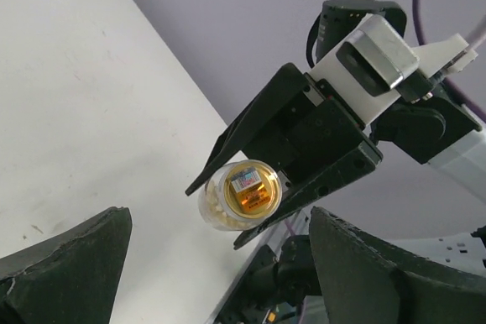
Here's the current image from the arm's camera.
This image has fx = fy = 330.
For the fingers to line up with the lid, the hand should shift 2.1 centimetres right.
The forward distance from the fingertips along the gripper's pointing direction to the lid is 4.5 centimetres.
